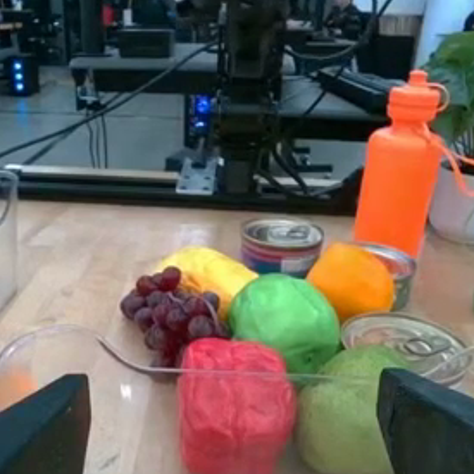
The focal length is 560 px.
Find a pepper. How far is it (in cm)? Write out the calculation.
Pixel: (238, 407)
Edge pixels: (180, 411), (295, 411)
Span in pixels = 295 − 180 = 115 px
Physical span ≈ 6.0 cm
Depth = focal length × physical span / span in pixels = 560 × 6.0 / 115 = 29.2 cm
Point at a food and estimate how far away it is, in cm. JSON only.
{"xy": [338, 438], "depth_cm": 29.2}
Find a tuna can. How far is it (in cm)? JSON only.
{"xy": [281, 240], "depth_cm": 54.8}
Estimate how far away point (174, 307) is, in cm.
39.5
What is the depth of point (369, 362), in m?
0.31
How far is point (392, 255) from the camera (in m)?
0.51
